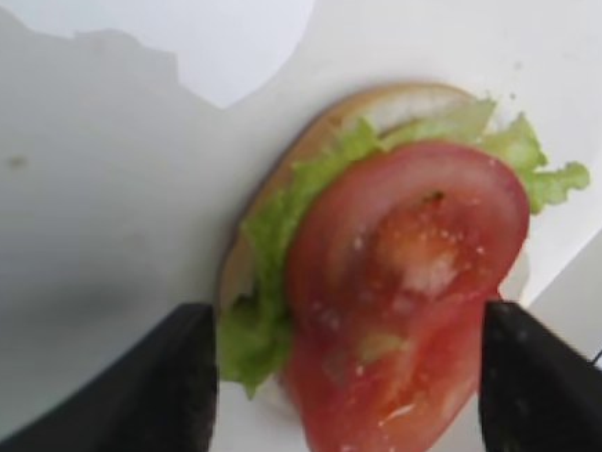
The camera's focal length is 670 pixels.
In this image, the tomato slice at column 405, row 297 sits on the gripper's right.
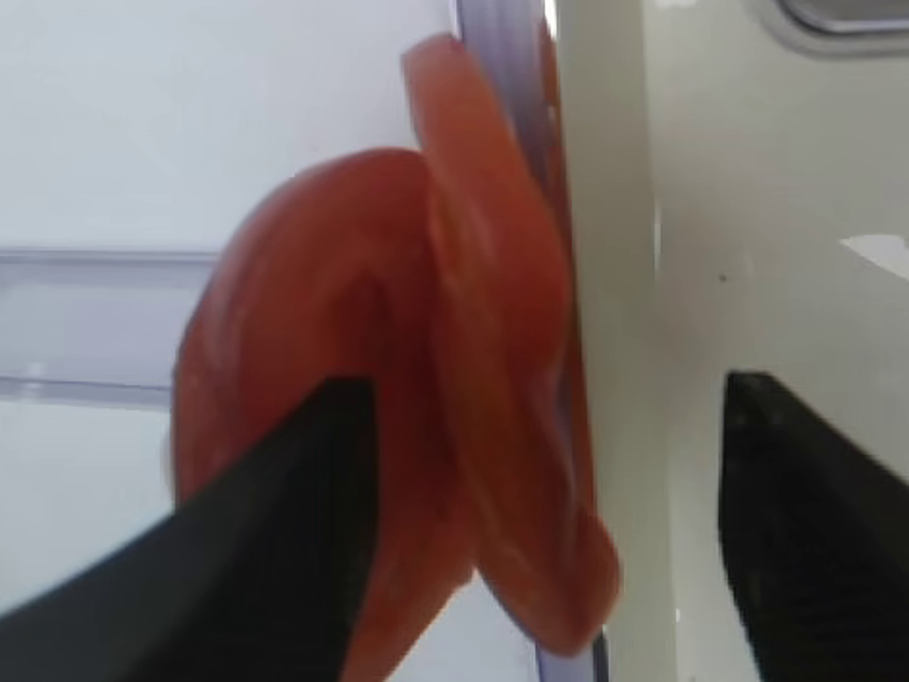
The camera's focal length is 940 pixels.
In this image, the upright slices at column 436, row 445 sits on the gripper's left.
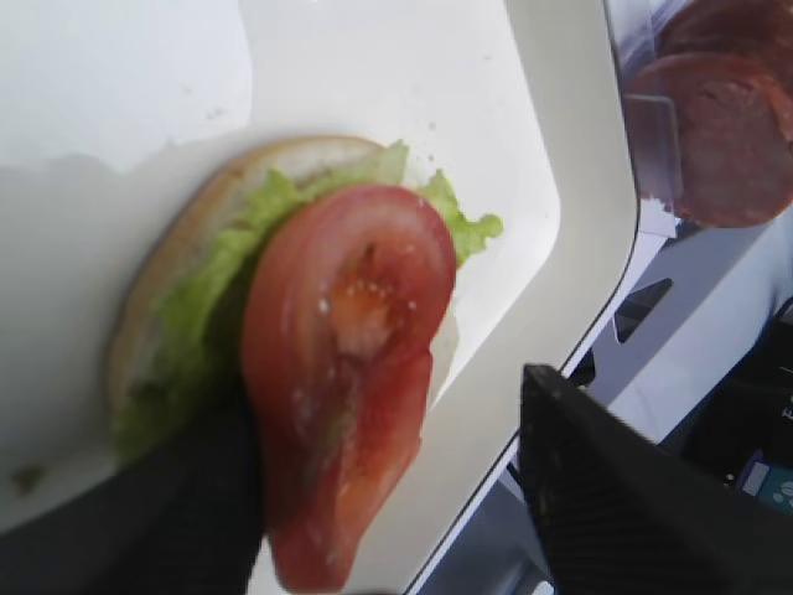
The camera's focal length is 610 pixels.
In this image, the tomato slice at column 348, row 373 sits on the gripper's left.
